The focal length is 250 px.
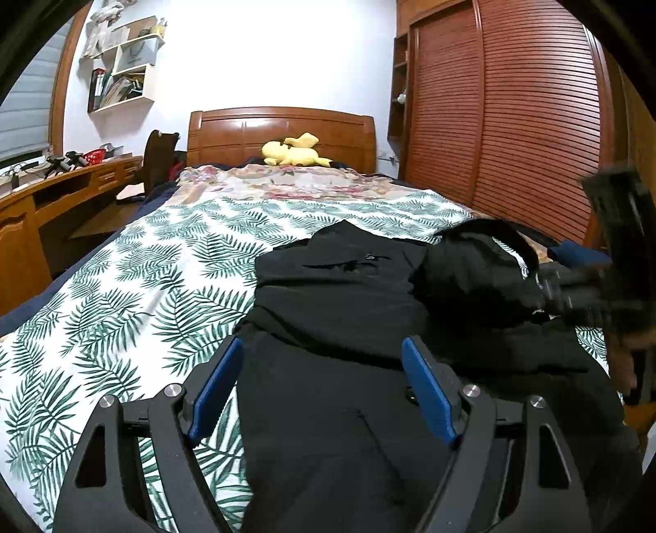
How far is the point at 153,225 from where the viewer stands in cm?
57.9

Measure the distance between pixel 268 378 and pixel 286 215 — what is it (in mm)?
538

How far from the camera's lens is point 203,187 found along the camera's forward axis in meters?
1.016

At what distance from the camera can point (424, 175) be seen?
1352 millimetres

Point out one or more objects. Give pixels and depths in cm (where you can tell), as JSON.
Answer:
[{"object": "slatted wardrobe", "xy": [512, 123], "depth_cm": 67.6}, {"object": "large black garment", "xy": [348, 312], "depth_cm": 28.5}, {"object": "wooden headboard", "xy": [283, 127], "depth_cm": 149.3}, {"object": "chair", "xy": [158, 158], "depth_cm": 90.9}, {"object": "yellow plush toy", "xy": [293, 152], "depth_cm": 143.5}, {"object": "wooden desk", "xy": [61, 193]}]

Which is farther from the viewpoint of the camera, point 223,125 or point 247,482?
point 223,125

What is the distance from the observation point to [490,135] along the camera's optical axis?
812mm

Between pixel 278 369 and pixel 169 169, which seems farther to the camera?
pixel 169 169

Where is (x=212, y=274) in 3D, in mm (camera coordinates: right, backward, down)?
(-169, -367, -5)

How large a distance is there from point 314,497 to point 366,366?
5.23 inches

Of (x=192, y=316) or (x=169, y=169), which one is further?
(x=169, y=169)

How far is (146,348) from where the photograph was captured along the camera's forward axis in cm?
21.6

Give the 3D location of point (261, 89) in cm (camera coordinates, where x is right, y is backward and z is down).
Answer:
(-42.5, -137.4, -131.3)

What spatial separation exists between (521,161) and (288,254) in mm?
984

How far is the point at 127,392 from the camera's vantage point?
162 mm

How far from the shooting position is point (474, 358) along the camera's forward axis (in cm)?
21.4

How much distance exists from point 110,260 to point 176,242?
15.5 cm

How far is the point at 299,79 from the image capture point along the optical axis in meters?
1.399
